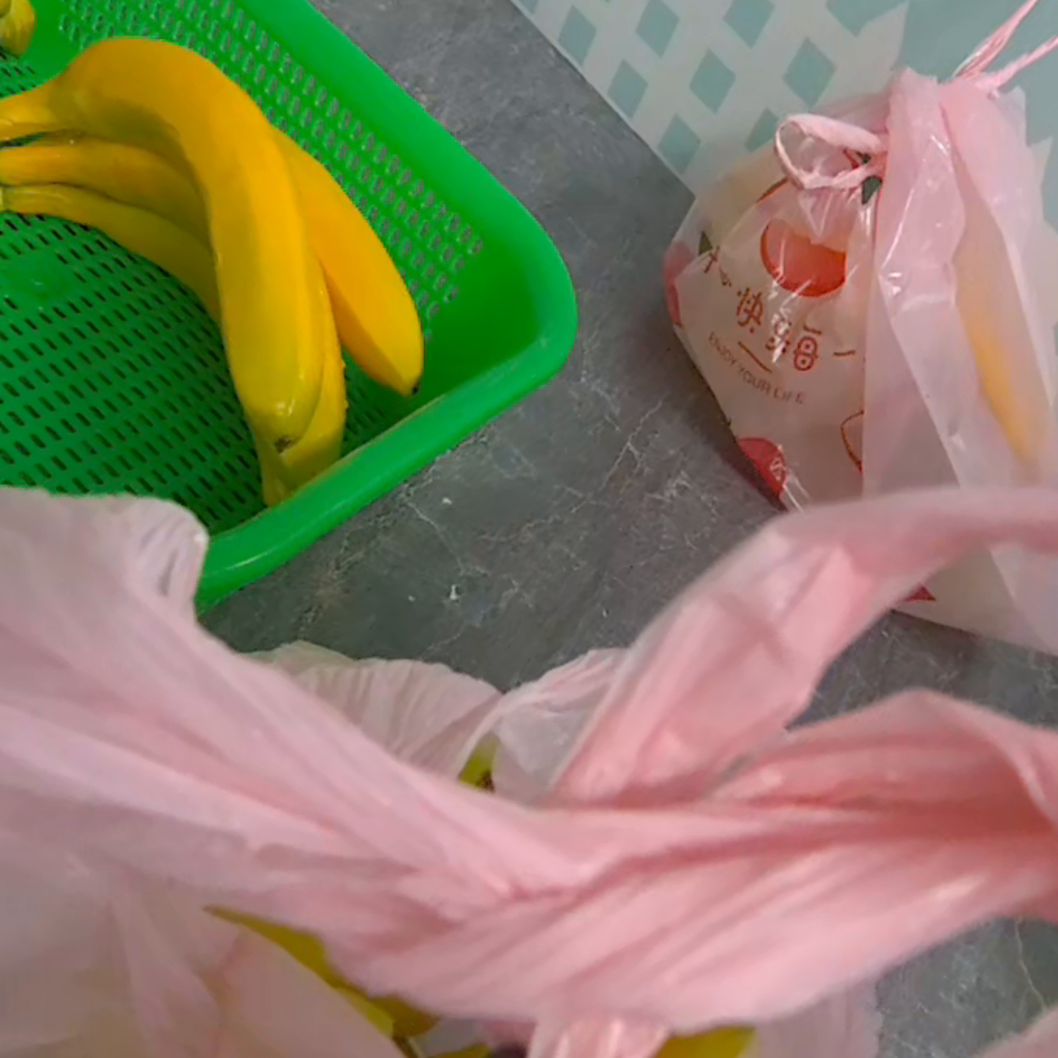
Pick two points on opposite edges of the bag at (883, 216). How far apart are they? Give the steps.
Physical span ≈ 17.8 cm
Opposite edges: (700, 198), (1051, 234)
Apparent span = √((1051 − 700)² + (234 − 198)²) = 353 px
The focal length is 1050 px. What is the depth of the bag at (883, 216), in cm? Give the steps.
Depth = focal length × physical span / apparent span = 1050 × 17.8 / 353 = 52.9 cm
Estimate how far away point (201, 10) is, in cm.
47.5
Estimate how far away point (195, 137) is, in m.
0.380
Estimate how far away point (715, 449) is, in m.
0.576
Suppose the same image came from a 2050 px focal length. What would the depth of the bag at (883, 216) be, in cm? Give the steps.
Depth = focal length × physical span / apparent span = 2050 × 17.8 / 353 = 103.4 cm
